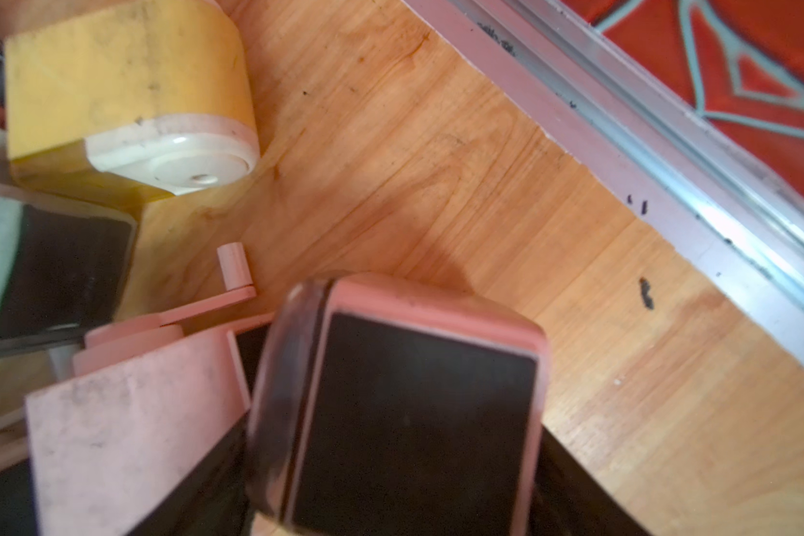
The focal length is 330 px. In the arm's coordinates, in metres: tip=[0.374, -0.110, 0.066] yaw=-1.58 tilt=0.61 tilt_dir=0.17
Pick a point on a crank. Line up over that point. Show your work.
Crank: at (233, 270)
Where the gripper would land: (391, 425)
Error right in the picture ≈ -0.080 m
Error up in the picture ≈ 0.044 m
Picture right, in the arm's axes = (cos(yaw), sin(yaw)) = (cos(-1.58), sin(-1.58)) = (-0.009, -1.000)
Picture up, in the arm's axes = (-sin(yaw), cos(yaw)) = (1.000, -0.009)
Move = error right * picture right + error up * picture up = -0.080 * (-0.009, -1.000) + 0.044 * (1.000, -0.009) = (0.045, 0.080) m
New position = tip + move = (0.374, -0.110) + (0.045, 0.080) = (0.419, -0.030) m
Distance to move = sqrt(0.045^2 + 0.080^2) = 0.092 m
Lined up to begin with (within 0.02 m)? 0.092 >= 0.02, so no
